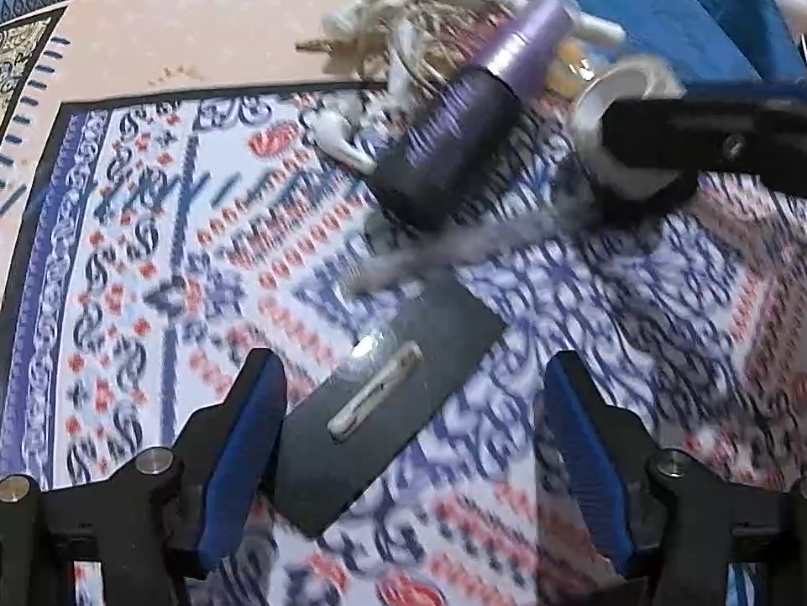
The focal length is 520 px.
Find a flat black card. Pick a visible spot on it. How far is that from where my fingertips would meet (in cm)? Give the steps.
Where the fingertips would meet: pixel (415, 366), depth ≈ 13.1 cm
Flat black card: pixel (380, 411), depth ≈ 11.9 cm
Ahead = object depth - fingertip depth = 11.9 - 13.1 = -1.2 cm
Right of the fingertips ≈ -0.8 cm
Down from the fingertips ≈ 0.9 cm
Total distance = √(ahead² + right² + down²) = √((-1.2)² + (-0.8)² + 0.9²) = 1.7 cm
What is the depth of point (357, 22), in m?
0.172
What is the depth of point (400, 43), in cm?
16.6
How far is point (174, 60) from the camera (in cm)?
17.6
